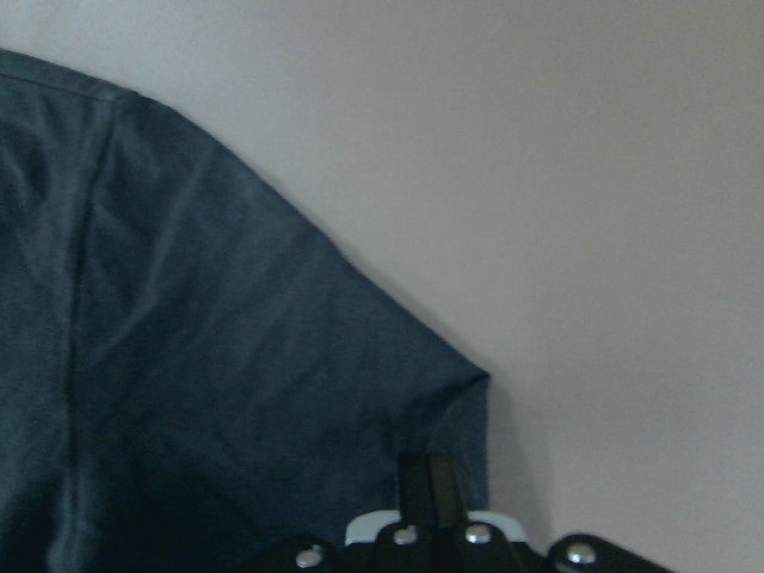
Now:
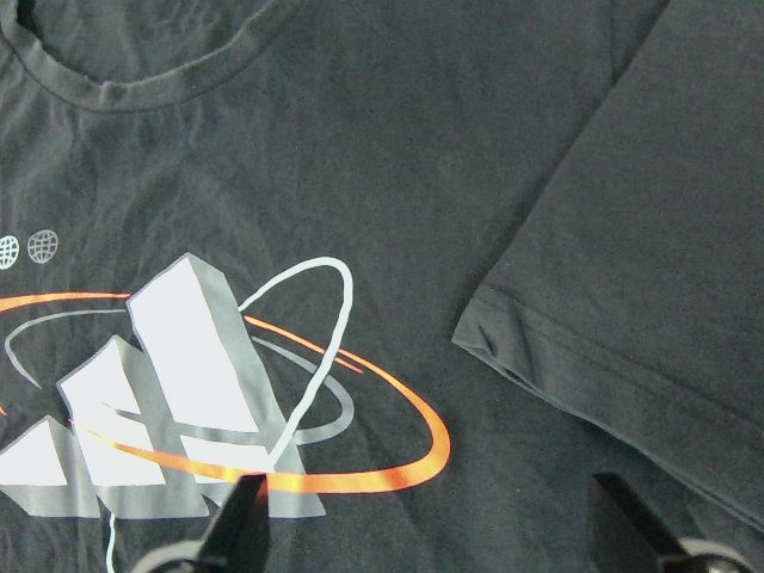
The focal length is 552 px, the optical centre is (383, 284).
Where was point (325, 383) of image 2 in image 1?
out of view
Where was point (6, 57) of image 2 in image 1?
out of view
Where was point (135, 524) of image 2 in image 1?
out of view
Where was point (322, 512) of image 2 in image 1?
out of view
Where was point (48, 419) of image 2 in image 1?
out of view
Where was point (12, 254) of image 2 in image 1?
out of view
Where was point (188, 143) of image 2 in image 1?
out of view
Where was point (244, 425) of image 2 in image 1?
out of view
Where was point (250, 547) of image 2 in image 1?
on the gripper
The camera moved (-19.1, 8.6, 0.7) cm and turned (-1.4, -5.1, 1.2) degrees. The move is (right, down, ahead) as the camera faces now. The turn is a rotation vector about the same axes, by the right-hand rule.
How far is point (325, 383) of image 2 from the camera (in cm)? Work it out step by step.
Match in image 1: out of view, so can't triangulate
Depth ≈ 22.5 cm
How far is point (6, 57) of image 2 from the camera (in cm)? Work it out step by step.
Match in image 1: out of view, so can't triangulate
Depth ≈ 29.8 cm
